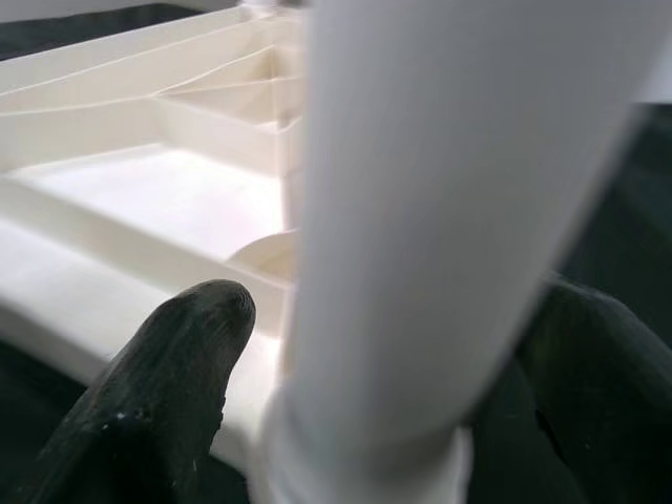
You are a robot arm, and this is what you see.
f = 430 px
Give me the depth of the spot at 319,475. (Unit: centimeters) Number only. 8.0
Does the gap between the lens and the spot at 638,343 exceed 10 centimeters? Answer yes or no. no
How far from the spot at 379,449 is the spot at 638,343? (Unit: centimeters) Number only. 4.5
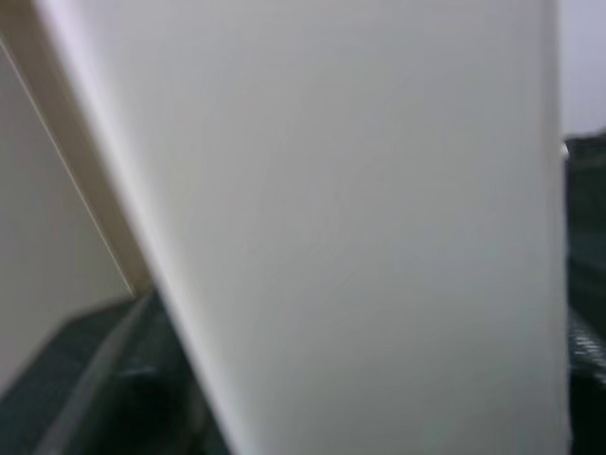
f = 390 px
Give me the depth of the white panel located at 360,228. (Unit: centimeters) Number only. 5.6
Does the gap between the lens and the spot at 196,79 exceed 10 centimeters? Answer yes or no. no
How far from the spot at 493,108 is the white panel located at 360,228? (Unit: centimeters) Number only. 2.3
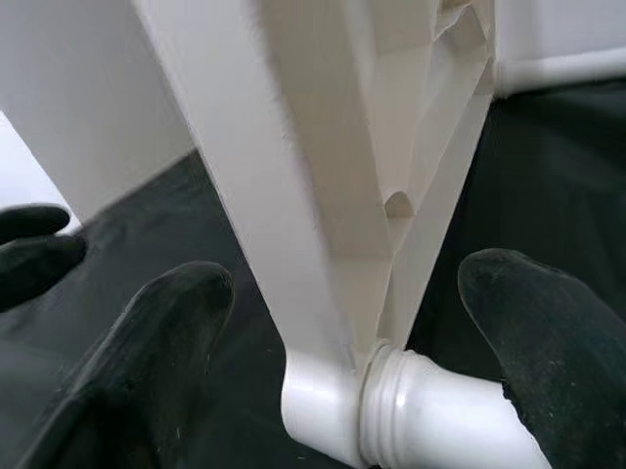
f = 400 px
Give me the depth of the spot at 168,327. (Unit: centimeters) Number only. 6.9
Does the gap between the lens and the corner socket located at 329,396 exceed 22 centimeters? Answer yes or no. no
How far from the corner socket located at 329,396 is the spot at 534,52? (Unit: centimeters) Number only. 53.7
